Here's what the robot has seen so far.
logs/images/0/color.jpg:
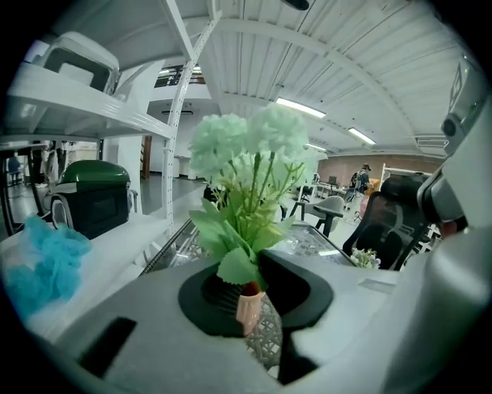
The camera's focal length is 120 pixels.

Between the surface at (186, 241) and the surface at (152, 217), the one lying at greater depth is the surface at (152, 217).
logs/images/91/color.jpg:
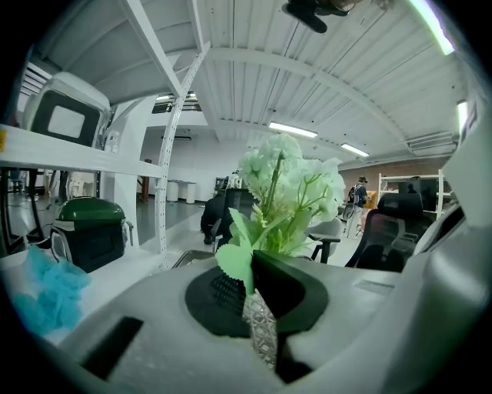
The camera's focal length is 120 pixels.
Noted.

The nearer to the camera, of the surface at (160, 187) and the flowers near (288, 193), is the flowers near (288, 193).
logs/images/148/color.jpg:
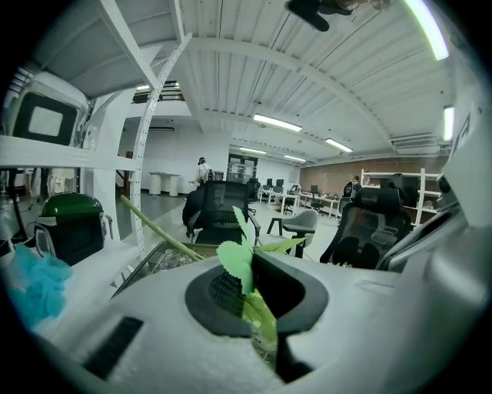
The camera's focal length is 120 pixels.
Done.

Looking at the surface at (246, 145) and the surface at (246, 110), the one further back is the surface at (246, 145).
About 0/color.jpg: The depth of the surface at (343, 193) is 3.85 metres.
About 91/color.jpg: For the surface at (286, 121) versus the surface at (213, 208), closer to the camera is the surface at (213, 208).
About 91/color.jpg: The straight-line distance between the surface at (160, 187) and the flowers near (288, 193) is 0.56 metres.
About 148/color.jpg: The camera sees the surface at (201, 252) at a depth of 0.48 metres.
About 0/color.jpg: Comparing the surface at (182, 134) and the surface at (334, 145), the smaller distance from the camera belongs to the surface at (182, 134).
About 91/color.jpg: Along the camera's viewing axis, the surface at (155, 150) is 3.51 metres out.
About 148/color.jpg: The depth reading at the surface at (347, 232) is 0.70 metres.
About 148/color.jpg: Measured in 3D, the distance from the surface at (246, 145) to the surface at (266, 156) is 0.95 metres.
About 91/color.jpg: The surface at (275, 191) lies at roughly 0.12 metres from the camera.
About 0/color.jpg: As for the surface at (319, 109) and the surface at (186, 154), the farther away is the surface at (186, 154).
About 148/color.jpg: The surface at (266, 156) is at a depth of 4.57 metres.
